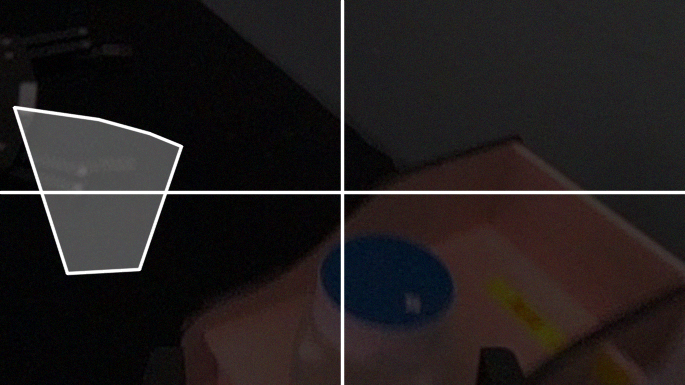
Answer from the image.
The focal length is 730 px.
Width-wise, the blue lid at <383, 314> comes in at 4.8 cm.
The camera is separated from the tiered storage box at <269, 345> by 31.9 cm.
